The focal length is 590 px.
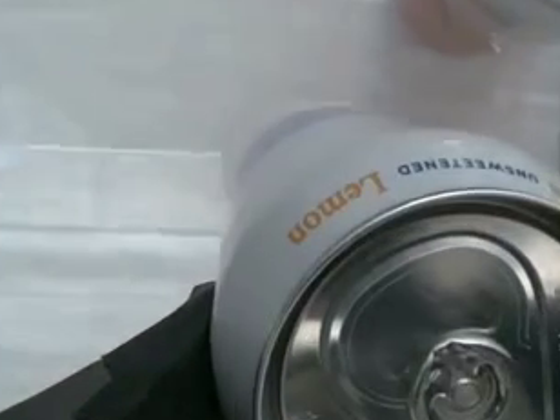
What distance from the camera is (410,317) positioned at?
0.073 meters

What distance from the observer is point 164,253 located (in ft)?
0.843

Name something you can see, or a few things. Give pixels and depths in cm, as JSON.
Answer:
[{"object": "white-and-silver can", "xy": [433, 335], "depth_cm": 7.3}]

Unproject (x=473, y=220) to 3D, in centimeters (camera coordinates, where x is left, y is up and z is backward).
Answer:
(-2.4, -0.1, -7.0)

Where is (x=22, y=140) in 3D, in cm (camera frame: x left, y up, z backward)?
(10.1, 2.8, -25.1)

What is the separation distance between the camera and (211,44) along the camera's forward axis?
240 millimetres

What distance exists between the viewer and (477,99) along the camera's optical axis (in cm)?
23.7

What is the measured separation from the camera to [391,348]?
0.074m

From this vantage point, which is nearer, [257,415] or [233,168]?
[257,415]

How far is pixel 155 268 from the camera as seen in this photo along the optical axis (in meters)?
0.258

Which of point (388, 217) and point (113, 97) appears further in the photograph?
point (113, 97)

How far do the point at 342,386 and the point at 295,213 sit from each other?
0.023 metres

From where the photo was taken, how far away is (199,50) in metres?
0.241

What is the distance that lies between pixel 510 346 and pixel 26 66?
227mm

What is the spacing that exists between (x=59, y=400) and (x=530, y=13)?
0.132 meters

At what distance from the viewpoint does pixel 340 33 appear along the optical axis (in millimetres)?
236

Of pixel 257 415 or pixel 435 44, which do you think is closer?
pixel 257 415
